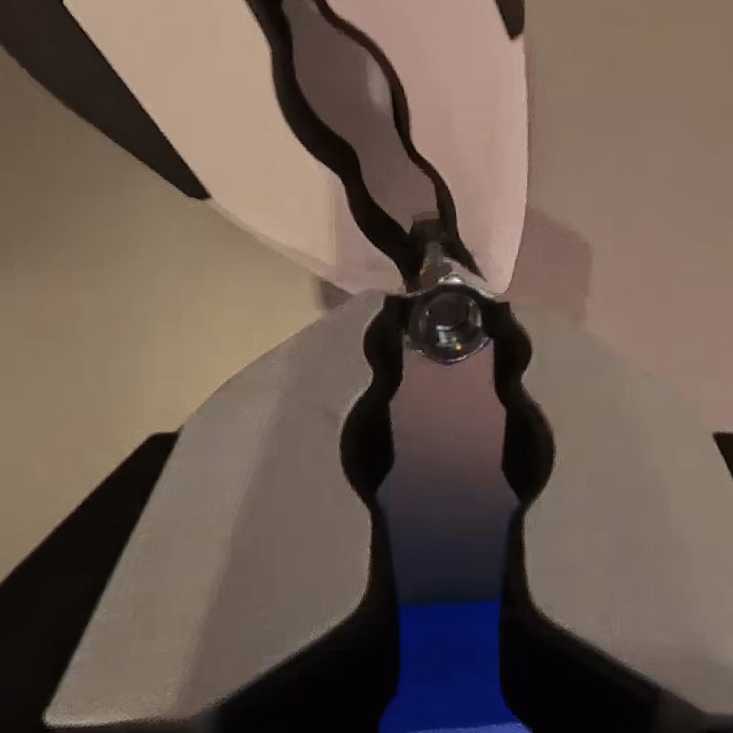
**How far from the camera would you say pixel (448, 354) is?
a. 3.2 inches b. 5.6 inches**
b. 5.6 inches

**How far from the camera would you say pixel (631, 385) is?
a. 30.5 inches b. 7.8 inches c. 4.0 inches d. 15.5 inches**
c. 4.0 inches

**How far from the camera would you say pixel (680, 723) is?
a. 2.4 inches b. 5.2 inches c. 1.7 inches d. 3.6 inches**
a. 2.4 inches

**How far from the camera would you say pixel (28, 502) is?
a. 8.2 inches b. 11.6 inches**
b. 11.6 inches

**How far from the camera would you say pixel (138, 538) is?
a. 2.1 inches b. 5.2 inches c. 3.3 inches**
c. 3.3 inches

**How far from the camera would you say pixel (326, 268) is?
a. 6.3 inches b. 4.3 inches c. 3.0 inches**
a. 6.3 inches

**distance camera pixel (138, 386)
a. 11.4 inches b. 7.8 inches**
a. 11.4 inches

